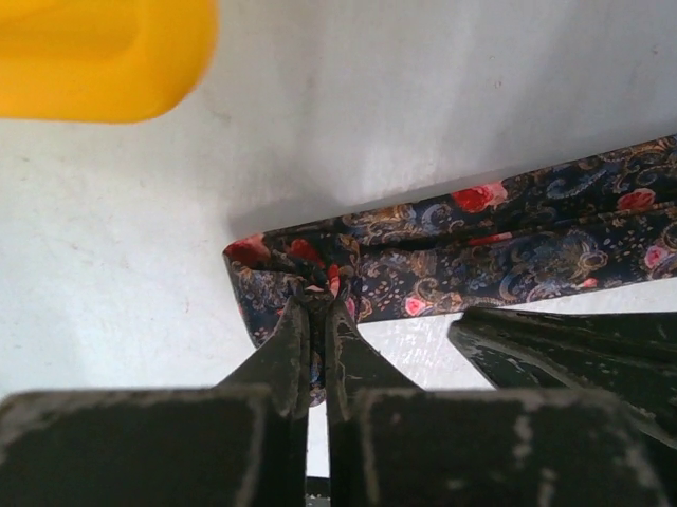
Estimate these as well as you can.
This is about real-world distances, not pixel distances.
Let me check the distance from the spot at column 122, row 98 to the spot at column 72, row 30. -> Looks like 15 mm.
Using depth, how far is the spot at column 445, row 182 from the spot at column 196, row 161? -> ~87 mm
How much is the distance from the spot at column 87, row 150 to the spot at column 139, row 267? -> Straight line: 49 mm.
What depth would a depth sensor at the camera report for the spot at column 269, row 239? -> Close to 165 mm.
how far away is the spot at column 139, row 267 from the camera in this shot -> Roughly 180 mm.
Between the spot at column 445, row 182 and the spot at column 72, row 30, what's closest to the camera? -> Pretty sure it's the spot at column 72, row 30.
